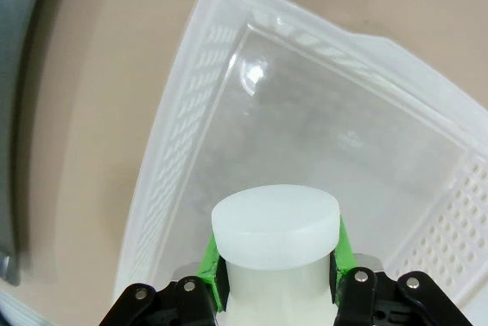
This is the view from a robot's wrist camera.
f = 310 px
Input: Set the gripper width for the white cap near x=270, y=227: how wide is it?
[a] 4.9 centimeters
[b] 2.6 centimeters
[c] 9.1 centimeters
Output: a
